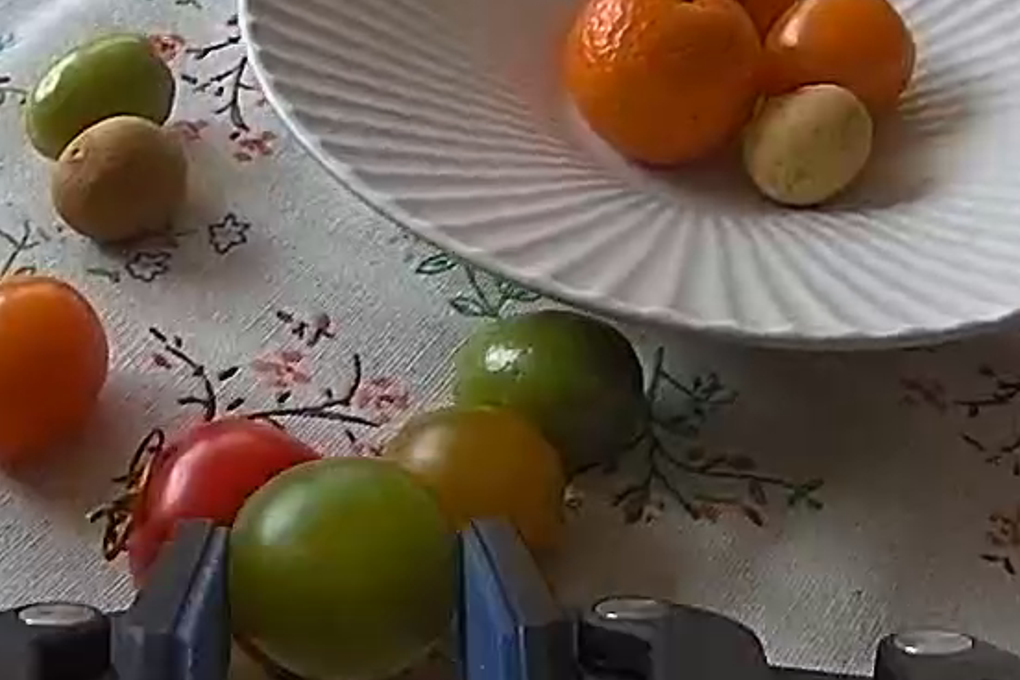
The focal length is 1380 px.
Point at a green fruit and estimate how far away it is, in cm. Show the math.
Location: (551, 366)
Endpoints: (476, 331), (645, 429)
Apparent span = sqrt((645 - 476)^2 + (429 - 331)^2) = 195 px
Physical span ≈ 3.4 cm
Distance = focal length * physical span / apparent span = 1380 * 3.4 / 195 = 24.1 cm
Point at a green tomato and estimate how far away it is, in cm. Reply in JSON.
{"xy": [335, 549], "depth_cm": 13.9}
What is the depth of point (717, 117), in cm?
27.8
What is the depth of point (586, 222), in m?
0.255
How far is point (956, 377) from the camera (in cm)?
24.8
